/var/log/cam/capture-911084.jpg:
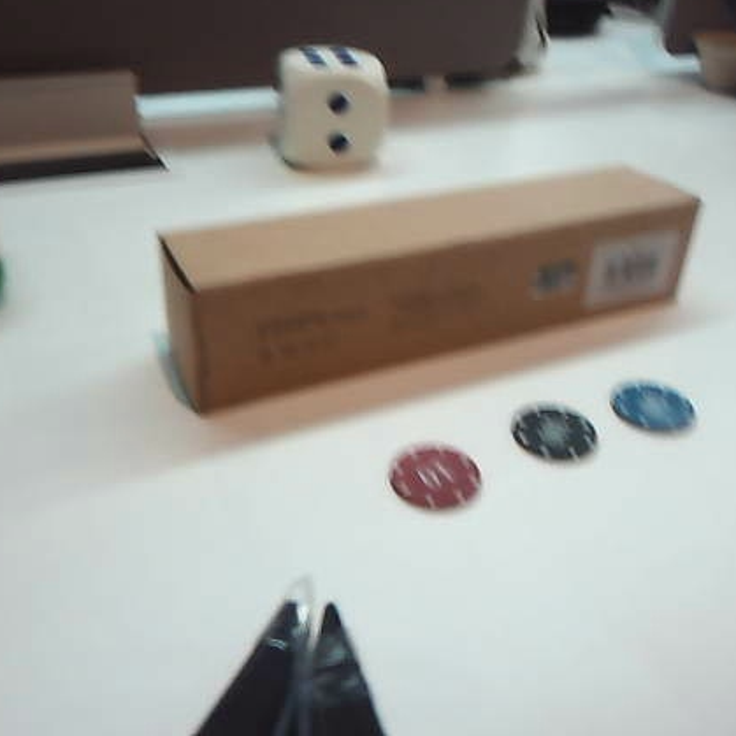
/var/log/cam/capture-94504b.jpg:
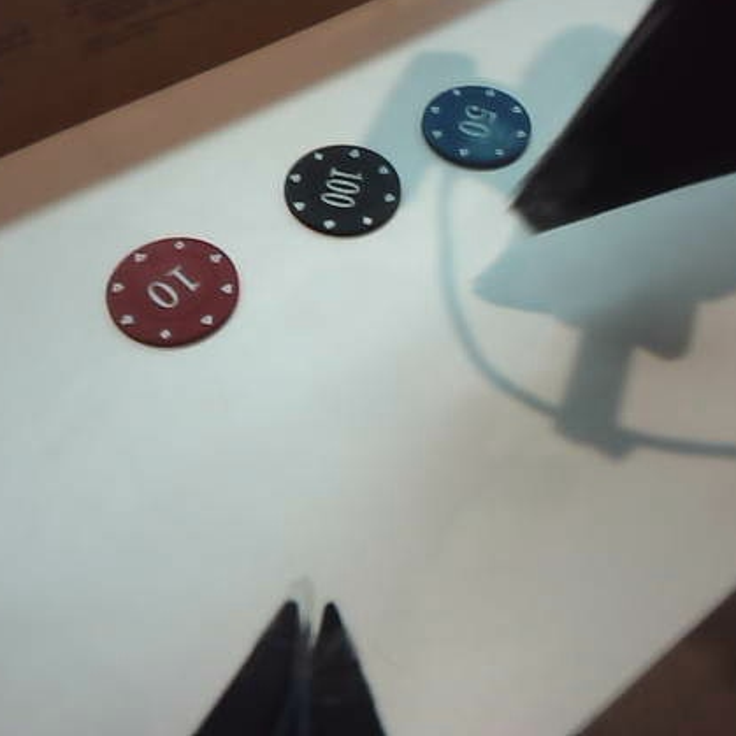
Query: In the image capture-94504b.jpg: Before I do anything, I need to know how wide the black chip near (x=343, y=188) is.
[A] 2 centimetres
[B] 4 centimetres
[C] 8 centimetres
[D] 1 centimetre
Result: [B] 4 centimetres
